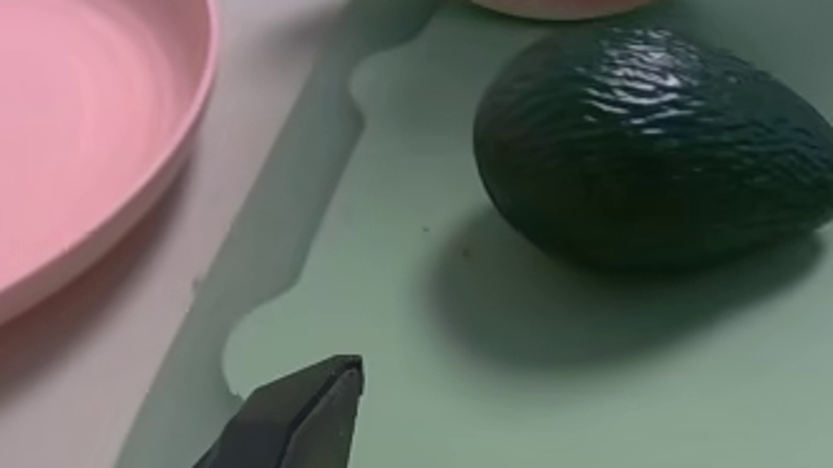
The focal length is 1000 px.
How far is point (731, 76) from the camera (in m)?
0.231
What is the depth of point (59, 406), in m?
0.227
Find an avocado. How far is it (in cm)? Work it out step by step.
Position in the image: (635, 147)
Opposite edges: (660, 270), (671, 32)
Apparent size = √((671 - 660)² + (270 - 32)²) = 238 px
True size ≈ 5.6 cm
Depth = focal length · true size / apparent size = 1000 · 5.6 / 238 = 23.5 cm
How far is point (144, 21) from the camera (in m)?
0.299
